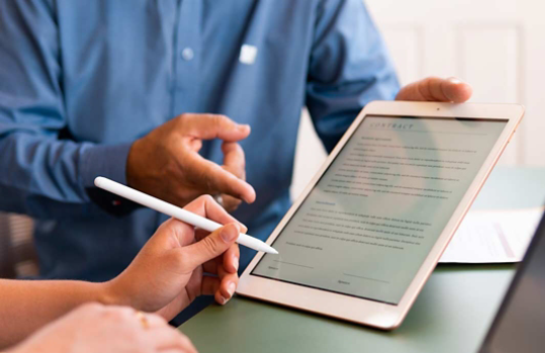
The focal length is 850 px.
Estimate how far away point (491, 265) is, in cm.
78.1
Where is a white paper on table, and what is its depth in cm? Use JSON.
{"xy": [492, 236], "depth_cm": 84.6}
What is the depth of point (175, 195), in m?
0.97
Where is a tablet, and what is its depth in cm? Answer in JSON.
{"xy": [382, 210], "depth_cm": 74.1}
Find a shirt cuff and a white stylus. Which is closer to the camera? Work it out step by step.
Shirt cuff: pixel (103, 164), depth ≈ 101.0 cm
White stylus: pixel (176, 211), depth ≈ 72.5 cm
Compare the depths: 72.5 < 101.0
Closer to the camera: white stylus
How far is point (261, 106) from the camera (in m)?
1.17
